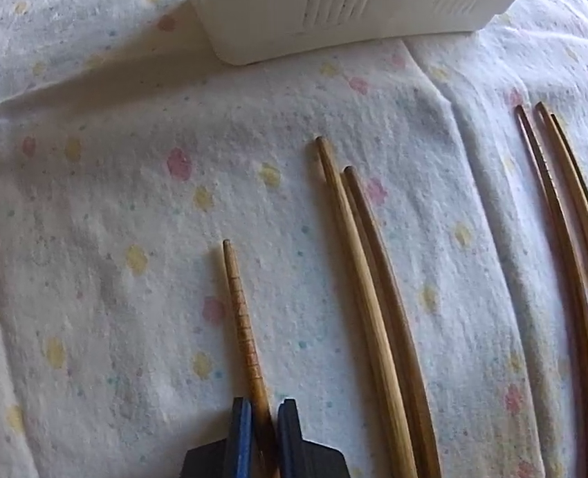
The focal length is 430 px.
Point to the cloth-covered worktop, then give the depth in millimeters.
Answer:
(1, 217), 127 millimeters

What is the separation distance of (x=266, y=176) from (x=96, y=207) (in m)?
0.058

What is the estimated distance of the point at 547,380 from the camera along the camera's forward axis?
0.139 metres

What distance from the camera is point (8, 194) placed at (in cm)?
12.9

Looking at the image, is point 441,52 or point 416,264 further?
point 441,52

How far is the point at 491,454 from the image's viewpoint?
12.9 cm

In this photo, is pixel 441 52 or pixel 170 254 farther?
pixel 441 52

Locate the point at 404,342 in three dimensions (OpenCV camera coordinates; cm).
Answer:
(3.6, 3.3, 13.2)

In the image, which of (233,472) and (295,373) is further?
(295,373)

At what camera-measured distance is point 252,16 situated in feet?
0.415

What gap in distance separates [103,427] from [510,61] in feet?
0.753

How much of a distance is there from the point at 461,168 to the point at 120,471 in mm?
161

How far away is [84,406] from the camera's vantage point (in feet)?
0.380

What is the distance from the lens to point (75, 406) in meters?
0.115

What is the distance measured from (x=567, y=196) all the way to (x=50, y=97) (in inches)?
8.54

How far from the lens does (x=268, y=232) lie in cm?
13.8

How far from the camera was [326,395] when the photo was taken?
127mm

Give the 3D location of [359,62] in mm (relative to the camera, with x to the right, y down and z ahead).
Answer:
(27, -72, 160)
